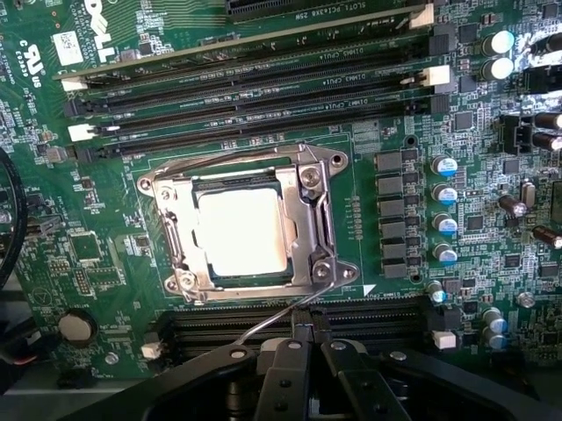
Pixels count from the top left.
- How far does the surface at x=28, y=182 lie from the point of view of this shot? No need to be exact. Tell me briefly.
- 18 cm from the camera.
- Where along the depth axis is the surface at x=183, y=290, counting from the camera? No need to be exact. Tell me briefly.
- 18 cm from the camera.
- The surface at x=183, y=290 is how far from the surface at x=28, y=182? No need to be exact. Tell me briefly.
- Approximately 10 cm.
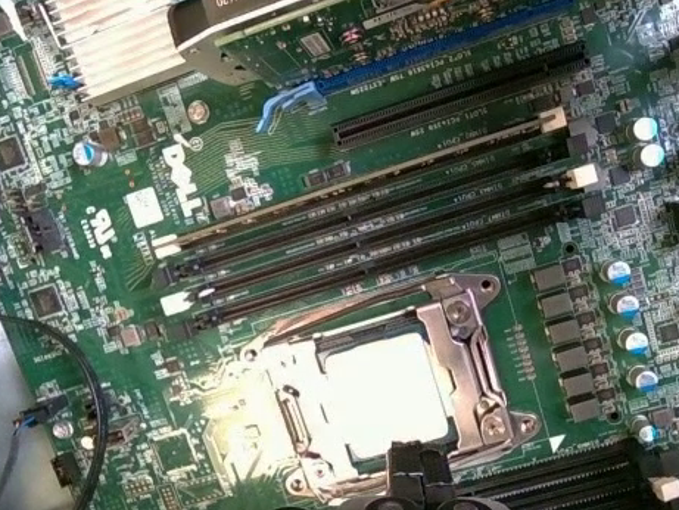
- How far does the surface at x=295, y=177 lie from the point of view of this shot? No need to be exact. Tell me briefly.
- 22 cm from the camera.
- Where along the depth axis is the surface at x=566, y=453, counting from the camera? No need to be exact. Tell me briefly.
- 21 cm from the camera.
- The surface at x=22, y=297 is how far from the surface at x=72, y=50? No need to be exact. Tell me briefly.
- Approximately 10 cm.
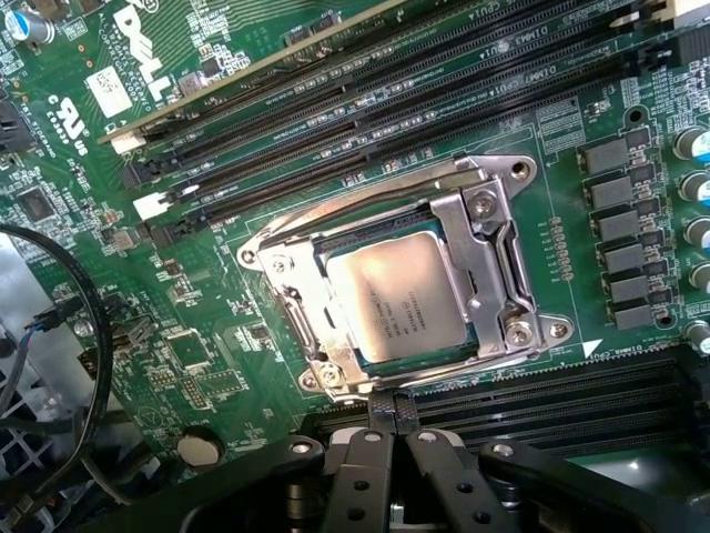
- How far does the surface at x=159, y=458 lie from the point of view of this shot? No need to be exact. Tell me briefly.
- 21 cm from the camera.
- Where along the depth axis is the surface at x=129, y=287, counting from the camera? No need to be exact. Tell me briefly.
- 17 cm from the camera.
- The surface at x=297, y=230 is how far from the surface at x=115, y=215? No need to be exact. Tell me briefly.
- Approximately 7 cm.
